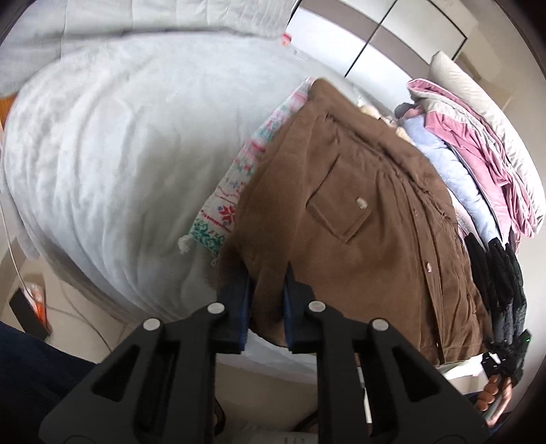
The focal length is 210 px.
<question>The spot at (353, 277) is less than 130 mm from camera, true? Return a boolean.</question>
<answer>false</answer>
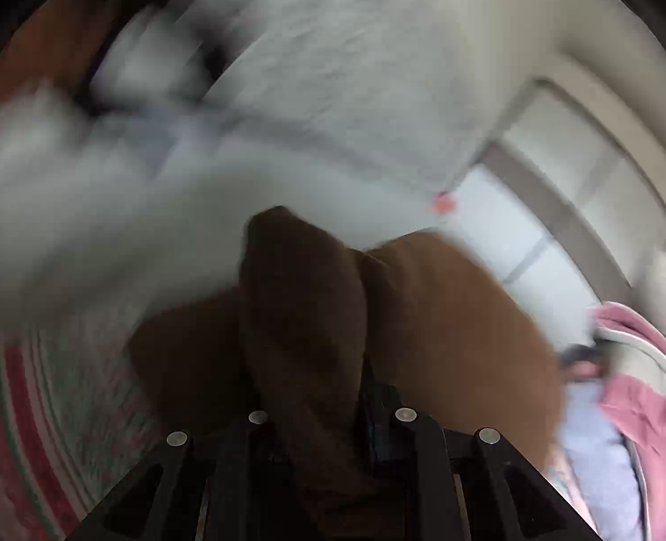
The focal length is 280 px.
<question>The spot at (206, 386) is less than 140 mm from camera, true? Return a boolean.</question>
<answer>true</answer>
